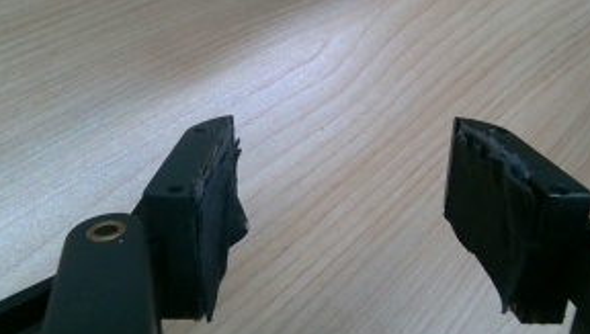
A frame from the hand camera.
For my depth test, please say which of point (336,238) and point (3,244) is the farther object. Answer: point (336,238)
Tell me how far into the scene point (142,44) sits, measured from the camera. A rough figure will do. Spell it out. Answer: sixteen centimetres
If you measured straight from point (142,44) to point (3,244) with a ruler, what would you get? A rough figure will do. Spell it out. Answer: eight centimetres
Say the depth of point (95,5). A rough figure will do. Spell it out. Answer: sixteen centimetres
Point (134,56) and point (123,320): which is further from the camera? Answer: point (134,56)
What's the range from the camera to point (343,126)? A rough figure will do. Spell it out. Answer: eighteen centimetres
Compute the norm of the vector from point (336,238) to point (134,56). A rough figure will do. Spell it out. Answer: ten centimetres
